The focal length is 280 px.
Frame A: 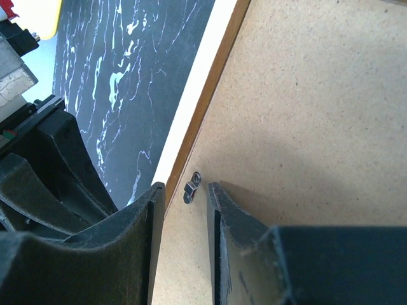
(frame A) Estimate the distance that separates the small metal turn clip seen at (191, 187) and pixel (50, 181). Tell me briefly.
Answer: Roughly 10.2 cm.
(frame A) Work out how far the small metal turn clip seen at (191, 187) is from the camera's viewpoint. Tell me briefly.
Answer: 16.7 cm from the camera.
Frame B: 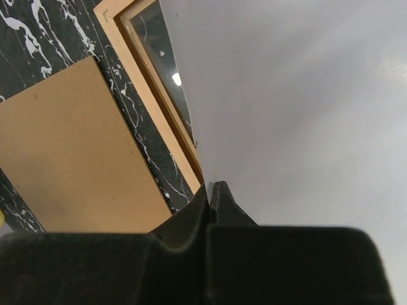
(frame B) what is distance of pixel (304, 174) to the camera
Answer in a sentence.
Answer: The depth is 24.0 cm.
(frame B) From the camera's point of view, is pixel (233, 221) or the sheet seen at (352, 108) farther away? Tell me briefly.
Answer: the sheet seen at (352, 108)
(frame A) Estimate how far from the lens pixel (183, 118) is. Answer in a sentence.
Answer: It's 16.2 cm away.
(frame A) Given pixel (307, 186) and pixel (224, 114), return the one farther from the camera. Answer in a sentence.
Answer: Pixel (224, 114) lies farther out.
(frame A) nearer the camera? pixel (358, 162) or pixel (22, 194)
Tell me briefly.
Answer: Pixel (358, 162), I think.
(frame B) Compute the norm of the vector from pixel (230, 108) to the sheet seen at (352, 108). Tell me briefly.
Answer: approx 9.9 cm
